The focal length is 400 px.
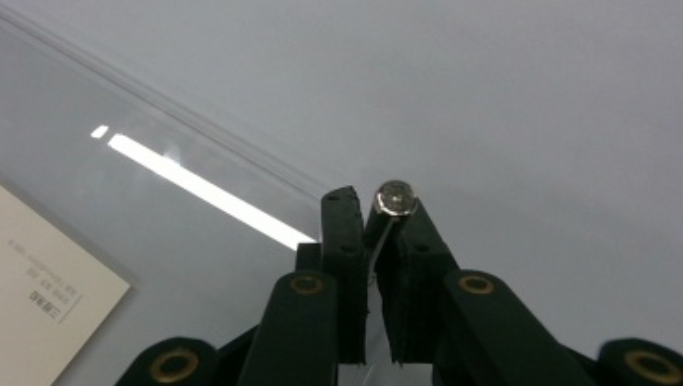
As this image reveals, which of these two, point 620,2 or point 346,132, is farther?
point 620,2

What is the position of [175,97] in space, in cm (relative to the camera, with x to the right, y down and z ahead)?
(-5.9, -3.4, 14.3)

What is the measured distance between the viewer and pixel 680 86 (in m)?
0.145

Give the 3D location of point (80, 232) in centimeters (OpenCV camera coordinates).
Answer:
(-8.3, 1.3, 12.5)

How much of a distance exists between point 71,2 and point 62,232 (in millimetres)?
96

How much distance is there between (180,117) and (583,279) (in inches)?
5.51

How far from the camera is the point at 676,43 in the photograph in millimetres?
151

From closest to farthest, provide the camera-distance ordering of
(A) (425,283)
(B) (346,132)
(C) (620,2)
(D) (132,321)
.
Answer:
(A) (425,283) → (D) (132,321) → (B) (346,132) → (C) (620,2)

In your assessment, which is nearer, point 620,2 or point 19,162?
point 19,162

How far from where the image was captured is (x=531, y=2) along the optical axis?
0.158 meters

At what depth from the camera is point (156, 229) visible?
0.414 ft

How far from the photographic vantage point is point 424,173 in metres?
0.133

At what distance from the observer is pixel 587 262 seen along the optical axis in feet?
0.404

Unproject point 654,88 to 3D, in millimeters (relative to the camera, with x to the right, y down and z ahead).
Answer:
(111, -37, 145)

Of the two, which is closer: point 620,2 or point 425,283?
point 425,283

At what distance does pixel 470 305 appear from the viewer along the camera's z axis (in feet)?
0.215

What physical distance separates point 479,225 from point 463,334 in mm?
70

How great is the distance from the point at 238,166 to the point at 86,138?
0.181 feet

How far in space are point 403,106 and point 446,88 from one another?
17 mm

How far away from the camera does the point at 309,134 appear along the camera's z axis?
138 mm

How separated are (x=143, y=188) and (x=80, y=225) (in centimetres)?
2.2

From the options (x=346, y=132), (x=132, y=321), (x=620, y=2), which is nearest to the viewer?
(x=132, y=321)

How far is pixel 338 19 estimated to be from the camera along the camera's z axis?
15.5 cm
